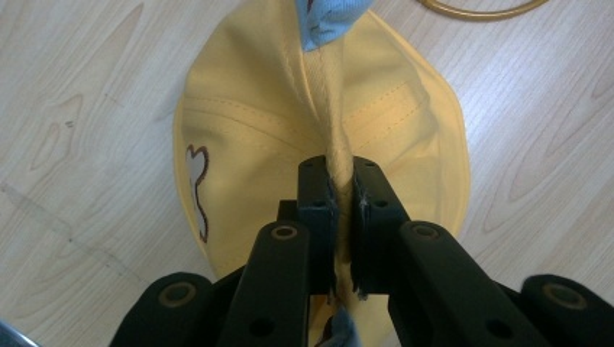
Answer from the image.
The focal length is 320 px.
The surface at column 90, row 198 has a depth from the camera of 0.214 m.
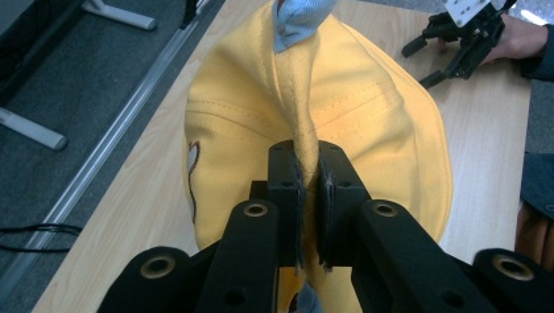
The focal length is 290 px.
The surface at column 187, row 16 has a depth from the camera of 1.441 m.
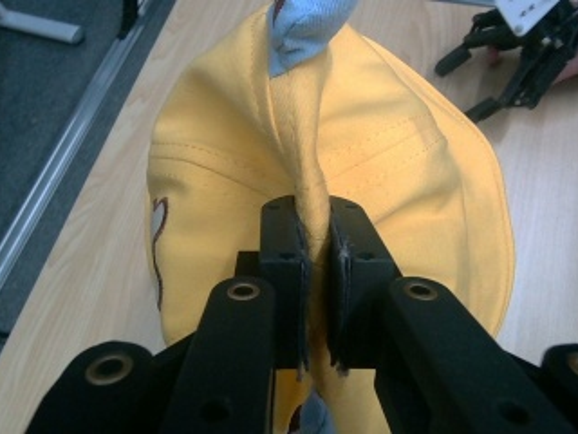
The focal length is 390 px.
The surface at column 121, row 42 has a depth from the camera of 1.381 m.
